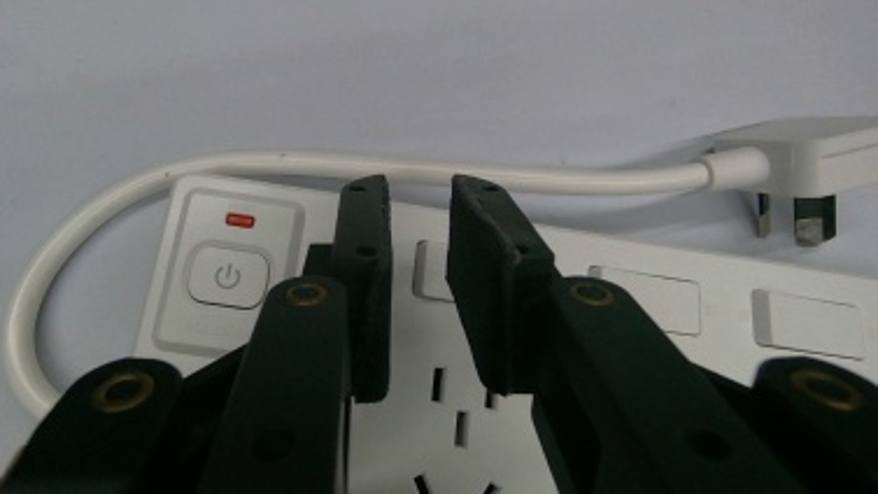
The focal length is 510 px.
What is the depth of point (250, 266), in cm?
11.8
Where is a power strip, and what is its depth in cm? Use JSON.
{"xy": [741, 311], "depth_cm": 12.8}
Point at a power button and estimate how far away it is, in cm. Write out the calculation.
Pixel: (229, 271)
Endpoints: (223, 304), (232, 251)
Apparent span = √((232 - 223)² + (304 - 251)²) = 54 px
True span ≈ 1.2 cm
Distance from the camera = focal length · true span / apparent span = 510 · 1.2 / 54 = 11.3 cm
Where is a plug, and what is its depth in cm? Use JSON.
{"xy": [820, 150], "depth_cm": 13.1}
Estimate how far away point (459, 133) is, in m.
0.161
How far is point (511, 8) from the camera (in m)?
0.174
